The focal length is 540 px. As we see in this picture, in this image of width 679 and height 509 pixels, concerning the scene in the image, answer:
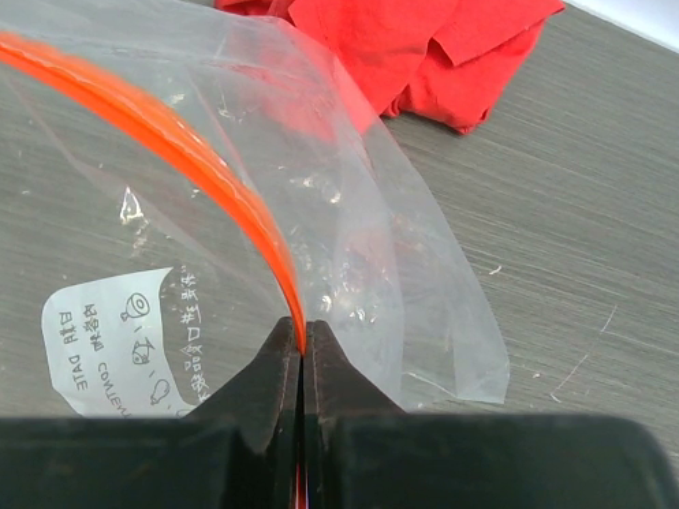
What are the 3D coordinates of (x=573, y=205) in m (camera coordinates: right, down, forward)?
(0.177, -0.037, 0.417)

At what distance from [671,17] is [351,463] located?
666mm

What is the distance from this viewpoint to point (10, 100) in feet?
0.98

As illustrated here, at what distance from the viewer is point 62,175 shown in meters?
0.29

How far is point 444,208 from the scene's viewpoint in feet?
1.23

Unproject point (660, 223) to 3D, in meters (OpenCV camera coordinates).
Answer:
(0.257, -0.025, 0.442)

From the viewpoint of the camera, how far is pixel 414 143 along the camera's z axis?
1.274 feet

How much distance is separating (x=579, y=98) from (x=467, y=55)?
170 mm

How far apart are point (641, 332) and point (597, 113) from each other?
194 millimetres

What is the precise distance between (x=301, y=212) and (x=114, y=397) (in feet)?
0.46

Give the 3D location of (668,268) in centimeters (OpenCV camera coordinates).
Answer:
(25.4, 1.1, 42.5)

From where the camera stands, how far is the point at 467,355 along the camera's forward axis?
1.097 feet

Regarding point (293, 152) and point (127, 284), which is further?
point (293, 152)

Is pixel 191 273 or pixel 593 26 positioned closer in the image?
pixel 191 273

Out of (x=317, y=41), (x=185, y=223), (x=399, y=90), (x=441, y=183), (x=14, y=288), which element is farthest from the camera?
(x=441, y=183)

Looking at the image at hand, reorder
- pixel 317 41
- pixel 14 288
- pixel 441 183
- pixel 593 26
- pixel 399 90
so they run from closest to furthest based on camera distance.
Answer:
pixel 14 288
pixel 317 41
pixel 399 90
pixel 441 183
pixel 593 26

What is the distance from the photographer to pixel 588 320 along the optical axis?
37.7cm

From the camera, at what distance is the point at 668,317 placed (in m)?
0.40

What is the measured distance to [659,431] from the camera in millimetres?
360

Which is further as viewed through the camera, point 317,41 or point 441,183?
point 441,183

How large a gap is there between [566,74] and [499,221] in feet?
0.60

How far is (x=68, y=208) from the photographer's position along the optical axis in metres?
0.29

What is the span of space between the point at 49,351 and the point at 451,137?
301mm
